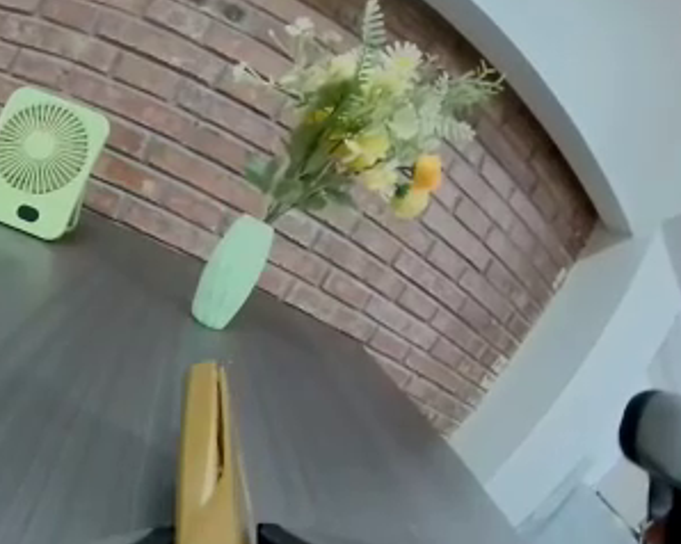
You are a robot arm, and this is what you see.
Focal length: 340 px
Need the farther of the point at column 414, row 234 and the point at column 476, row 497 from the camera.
the point at column 414, row 234
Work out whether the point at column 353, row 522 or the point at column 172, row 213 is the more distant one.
the point at column 172, row 213
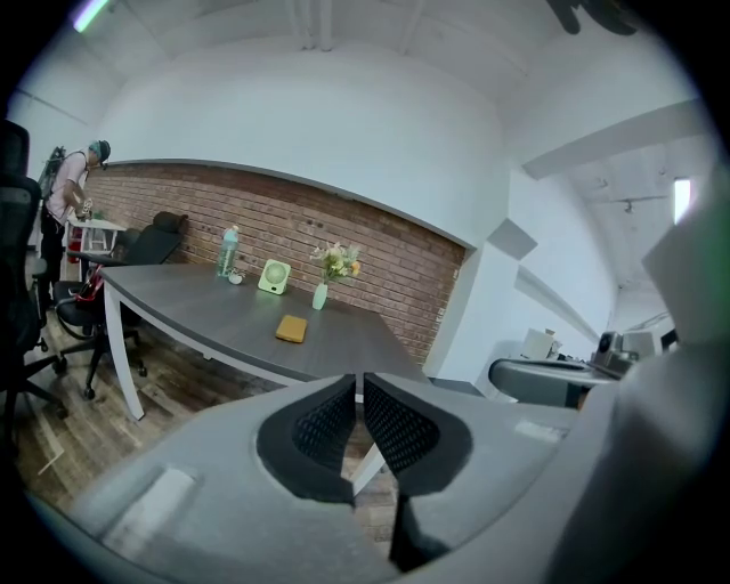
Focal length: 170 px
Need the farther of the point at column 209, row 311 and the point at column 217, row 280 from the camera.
the point at column 217, row 280
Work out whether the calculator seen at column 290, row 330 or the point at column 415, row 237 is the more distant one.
the point at column 415, row 237
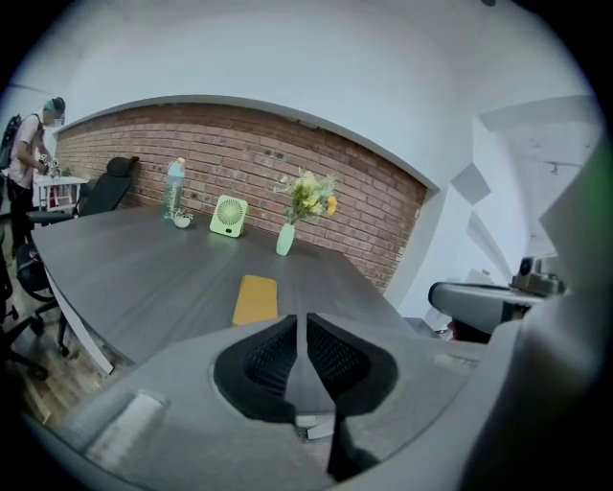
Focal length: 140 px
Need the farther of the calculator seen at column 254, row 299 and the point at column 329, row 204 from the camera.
the point at column 329, row 204
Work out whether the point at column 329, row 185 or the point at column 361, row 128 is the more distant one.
the point at column 361, row 128
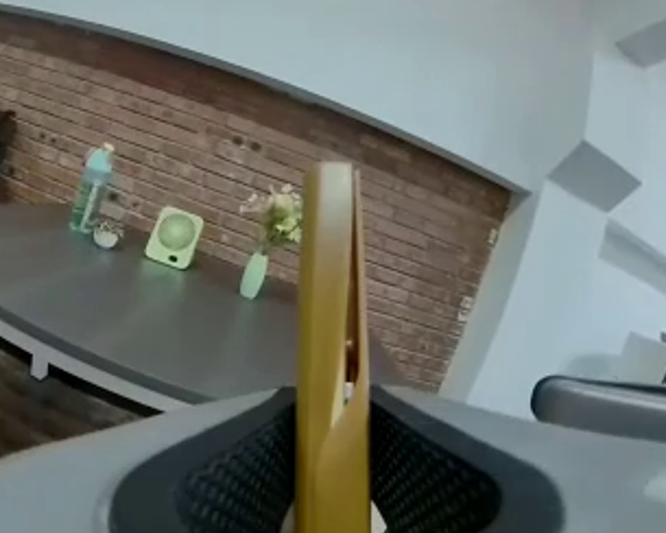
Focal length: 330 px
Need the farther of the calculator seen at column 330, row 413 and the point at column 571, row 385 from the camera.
the point at column 571, row 385
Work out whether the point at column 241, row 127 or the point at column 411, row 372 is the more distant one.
the point at column 411, row 372
